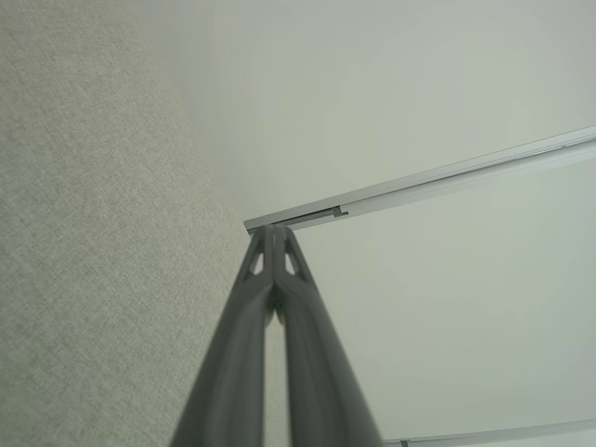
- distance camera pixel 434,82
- 59.9 cm.
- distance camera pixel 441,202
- 70.5 cm.
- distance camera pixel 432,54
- 57.5 cm.
